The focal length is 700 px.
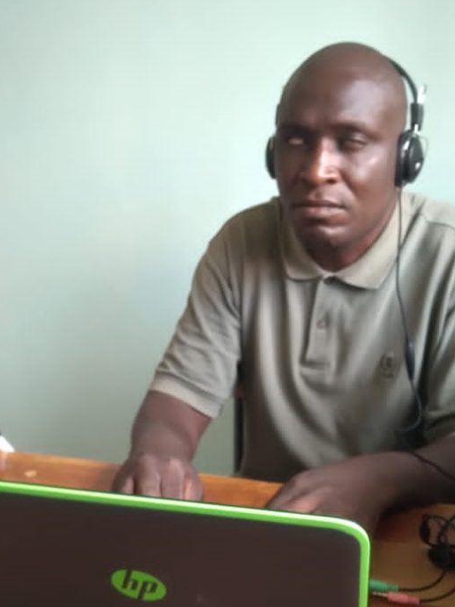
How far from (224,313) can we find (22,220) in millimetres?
743

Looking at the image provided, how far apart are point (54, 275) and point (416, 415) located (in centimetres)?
96

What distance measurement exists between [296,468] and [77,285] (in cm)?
76

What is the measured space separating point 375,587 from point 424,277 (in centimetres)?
52

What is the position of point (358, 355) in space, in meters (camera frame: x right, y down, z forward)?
(0.20, 0.08, 1.05)

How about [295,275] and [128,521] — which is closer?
[128,521]

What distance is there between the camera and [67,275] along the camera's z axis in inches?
65.0

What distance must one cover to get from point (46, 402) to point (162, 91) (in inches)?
32.4

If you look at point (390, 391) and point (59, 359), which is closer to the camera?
point (390, 391)

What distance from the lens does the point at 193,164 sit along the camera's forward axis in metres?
1.51

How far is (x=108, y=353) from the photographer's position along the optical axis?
168cm

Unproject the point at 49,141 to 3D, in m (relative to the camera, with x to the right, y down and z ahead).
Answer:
(-0.40, -0.36, 1.57)

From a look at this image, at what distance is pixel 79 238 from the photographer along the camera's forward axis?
1616mm

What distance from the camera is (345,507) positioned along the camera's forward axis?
28.6 inches

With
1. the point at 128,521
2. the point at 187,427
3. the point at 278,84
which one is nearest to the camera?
the point at 128,521

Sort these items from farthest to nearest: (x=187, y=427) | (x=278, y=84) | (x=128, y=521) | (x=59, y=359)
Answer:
(x=59, y=359), (x=278, y=84), (x=187, y=427), (x=128, y=521)

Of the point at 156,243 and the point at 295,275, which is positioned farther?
the point at 156,243

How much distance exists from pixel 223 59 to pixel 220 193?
267mm

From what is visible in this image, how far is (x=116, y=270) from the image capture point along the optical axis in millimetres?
1617

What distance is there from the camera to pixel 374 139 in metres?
0.96

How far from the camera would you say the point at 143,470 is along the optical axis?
0.79 m

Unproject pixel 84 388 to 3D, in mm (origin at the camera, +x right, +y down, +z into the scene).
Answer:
(-357, 214, 1732)

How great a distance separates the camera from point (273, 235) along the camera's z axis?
1133 mm
